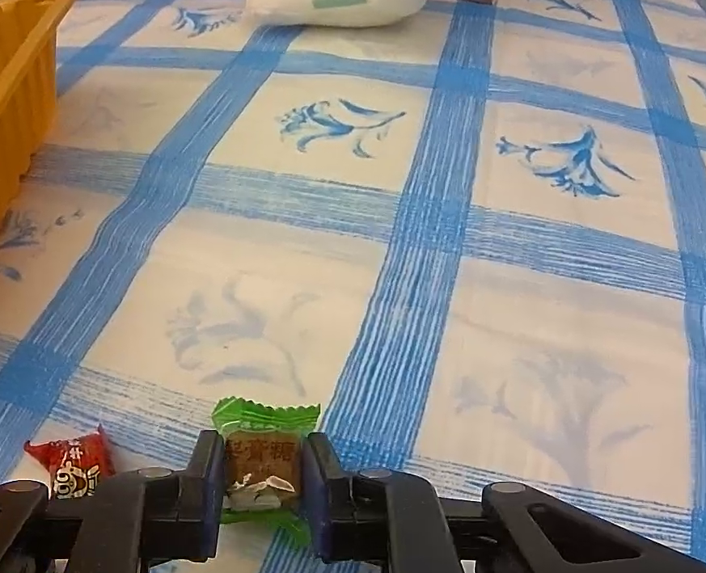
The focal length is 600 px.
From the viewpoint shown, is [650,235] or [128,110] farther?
[128,110]

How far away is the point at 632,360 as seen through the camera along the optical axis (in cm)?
19.4

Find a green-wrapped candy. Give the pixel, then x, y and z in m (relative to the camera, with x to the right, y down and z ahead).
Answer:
(264, 455), at (-0.019, 0.038, 0.131)

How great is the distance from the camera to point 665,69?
1.090 ft

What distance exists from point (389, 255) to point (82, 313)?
11.7cm

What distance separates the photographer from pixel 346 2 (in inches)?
12.84

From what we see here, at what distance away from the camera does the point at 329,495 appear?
0.322 ft

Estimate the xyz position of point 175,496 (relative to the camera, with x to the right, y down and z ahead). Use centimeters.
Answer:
(-2.9, 3.5, 9.3)

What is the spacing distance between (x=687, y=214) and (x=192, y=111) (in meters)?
0.244

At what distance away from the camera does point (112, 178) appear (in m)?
0.259

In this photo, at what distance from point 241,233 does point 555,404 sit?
0.133 meters

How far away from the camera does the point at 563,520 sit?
81 millimetres

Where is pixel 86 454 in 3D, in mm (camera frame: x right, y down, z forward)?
(-74, 48, 155)

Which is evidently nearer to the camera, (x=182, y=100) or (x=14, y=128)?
(x=14, y=128)

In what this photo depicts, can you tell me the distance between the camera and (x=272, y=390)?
0.189 meters

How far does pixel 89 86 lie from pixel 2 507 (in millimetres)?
307

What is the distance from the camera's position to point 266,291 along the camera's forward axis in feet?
0.706

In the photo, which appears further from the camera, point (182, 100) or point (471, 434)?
point (182, 100)
